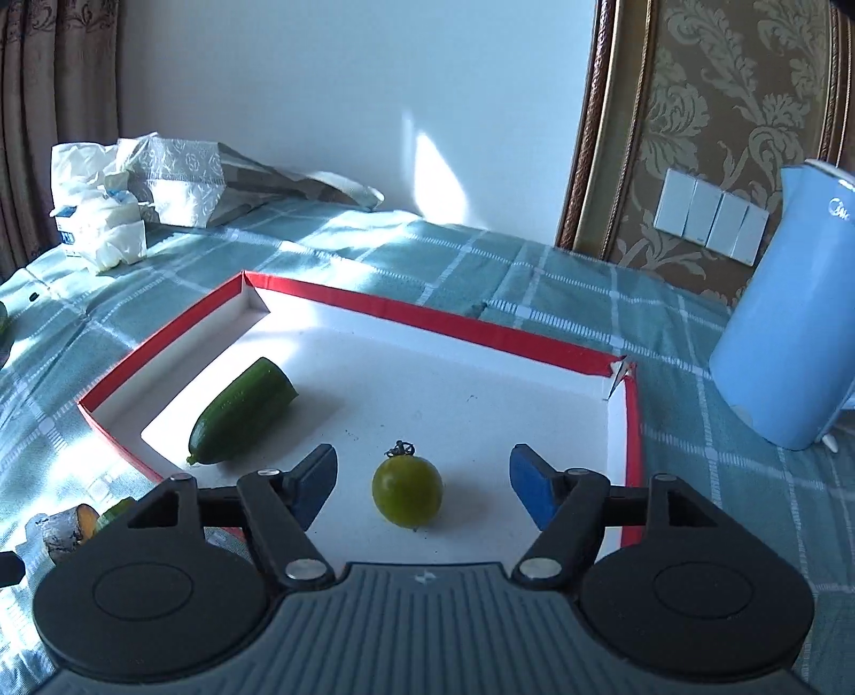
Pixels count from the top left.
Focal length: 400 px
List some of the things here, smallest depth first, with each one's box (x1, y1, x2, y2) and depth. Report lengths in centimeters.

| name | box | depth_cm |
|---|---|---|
| green tomato | [372, 441, 444, 529] | 17.2 |
| green cucumber | [187, 357, 298, 465] | 20.4 |
| white wall switch | [705, 193, 749, 256] | 40.6 |
| white wall switch | [730, 204, 769, 266] | 40.7 |
| white wall switch | [683, 180, 723, 245] | 41.2 |
| white wall switch | [654, 169, 696, 236] | 44.8 |
| silver plastic bag | [117, 133, 383, 228] | 45.0 |

